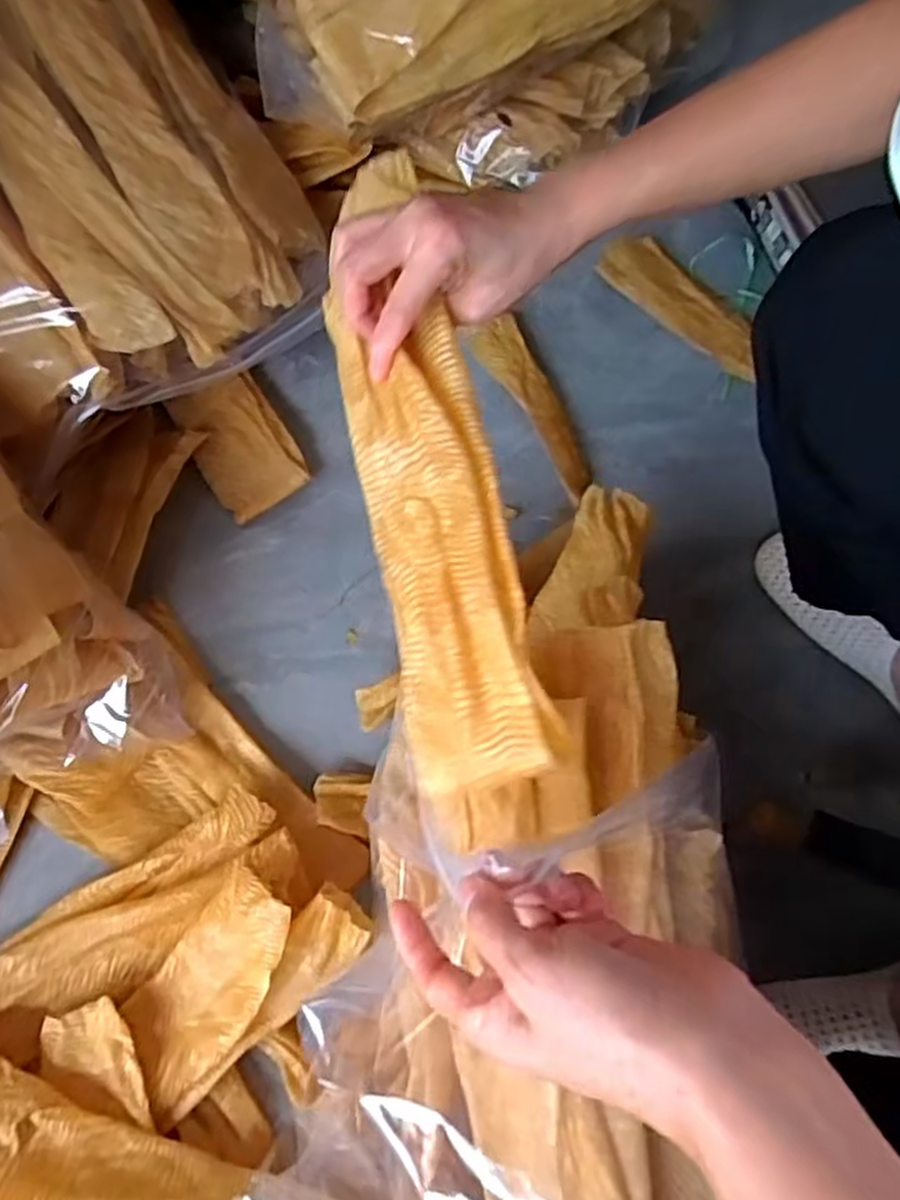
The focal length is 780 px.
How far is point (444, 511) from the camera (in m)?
0.405
